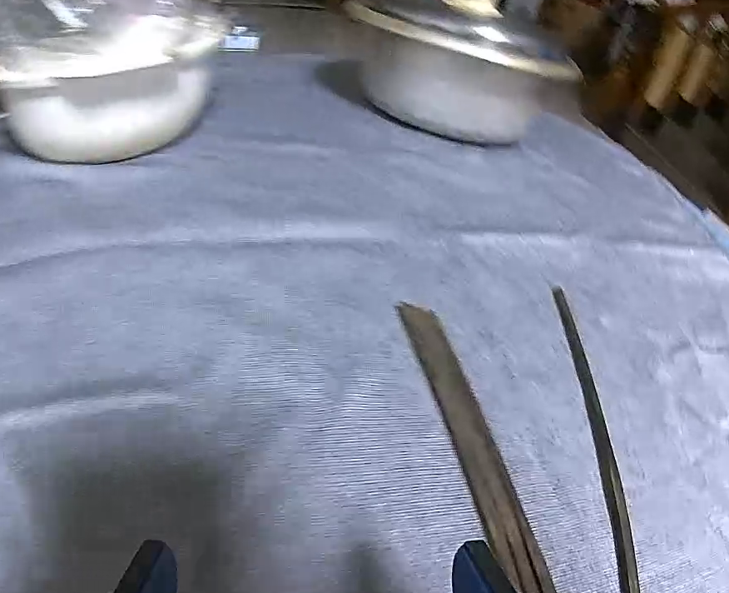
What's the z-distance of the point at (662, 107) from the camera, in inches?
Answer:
106.6 inches.
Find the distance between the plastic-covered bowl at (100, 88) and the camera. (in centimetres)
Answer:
27.9 centimetres.
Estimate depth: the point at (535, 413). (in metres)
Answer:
0.226 metres.
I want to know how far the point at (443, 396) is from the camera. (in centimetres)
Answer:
22.2 centimetres.
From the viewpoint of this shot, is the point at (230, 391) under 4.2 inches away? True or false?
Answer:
False.
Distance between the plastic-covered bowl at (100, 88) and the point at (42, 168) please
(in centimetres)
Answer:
8.4 centimetres.
